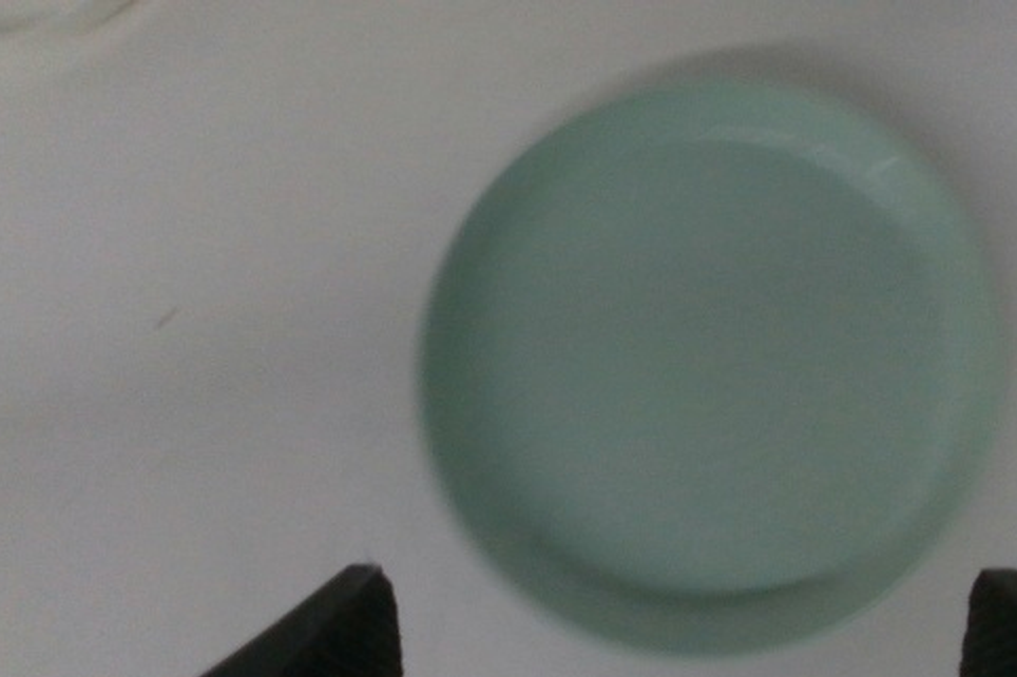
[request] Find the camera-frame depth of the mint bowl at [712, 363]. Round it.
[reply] It's roughly 32 cm from the lens.
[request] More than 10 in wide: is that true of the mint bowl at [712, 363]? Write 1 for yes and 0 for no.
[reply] 0
